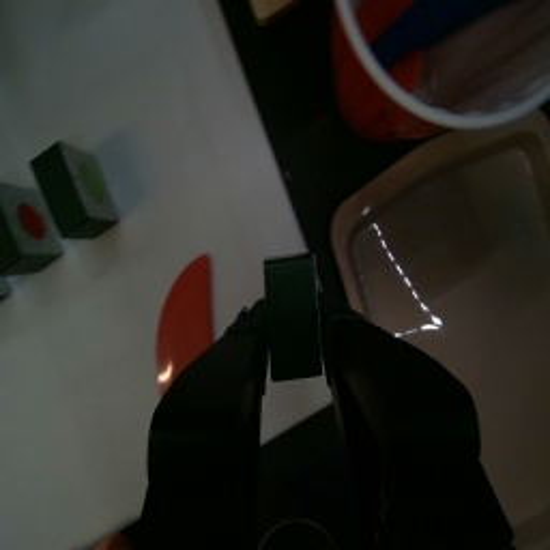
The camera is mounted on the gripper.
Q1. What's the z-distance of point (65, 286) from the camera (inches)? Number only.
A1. 8.7

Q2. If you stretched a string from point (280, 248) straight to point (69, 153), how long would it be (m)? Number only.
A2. 0.128

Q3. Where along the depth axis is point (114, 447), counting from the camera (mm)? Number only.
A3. 226

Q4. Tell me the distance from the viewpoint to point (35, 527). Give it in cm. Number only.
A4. 23.1

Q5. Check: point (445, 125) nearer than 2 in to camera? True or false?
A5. False

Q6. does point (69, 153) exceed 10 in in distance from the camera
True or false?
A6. False

